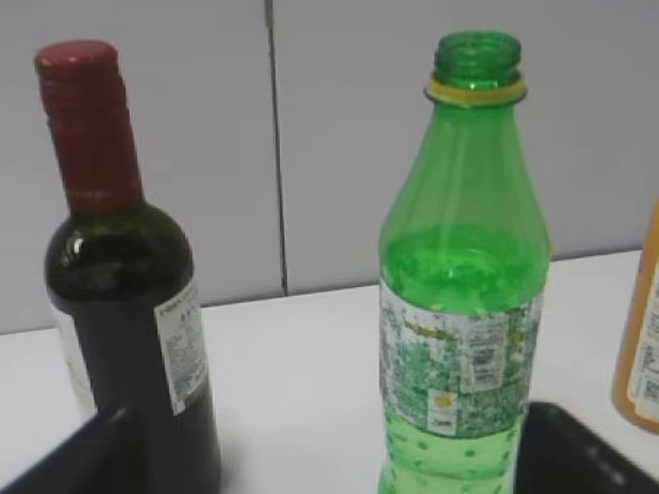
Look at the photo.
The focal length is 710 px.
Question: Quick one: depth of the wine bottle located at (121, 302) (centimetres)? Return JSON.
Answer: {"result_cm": 26.8}

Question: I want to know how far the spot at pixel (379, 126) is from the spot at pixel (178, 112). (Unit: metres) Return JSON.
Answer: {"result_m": 0.126}

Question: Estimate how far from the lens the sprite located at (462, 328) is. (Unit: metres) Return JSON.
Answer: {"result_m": 0.236}

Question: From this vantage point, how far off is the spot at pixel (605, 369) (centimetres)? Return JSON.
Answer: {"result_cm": 42.7}

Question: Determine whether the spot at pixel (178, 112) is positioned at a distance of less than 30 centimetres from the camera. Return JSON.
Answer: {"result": false}

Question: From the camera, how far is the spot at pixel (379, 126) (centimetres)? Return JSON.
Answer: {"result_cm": 45.9}

